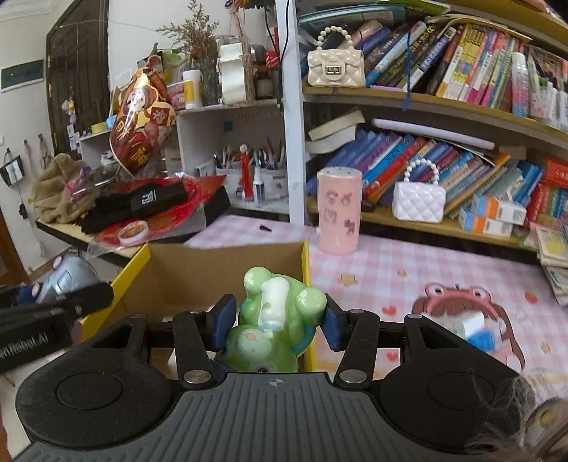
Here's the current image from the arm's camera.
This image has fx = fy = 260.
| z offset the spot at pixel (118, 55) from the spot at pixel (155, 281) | 632 millimeters |
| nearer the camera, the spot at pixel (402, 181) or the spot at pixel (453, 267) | the spot at pixel (453, 267) |
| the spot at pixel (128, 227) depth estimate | 623 millimeters |
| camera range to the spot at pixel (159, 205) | 655 millimeters |
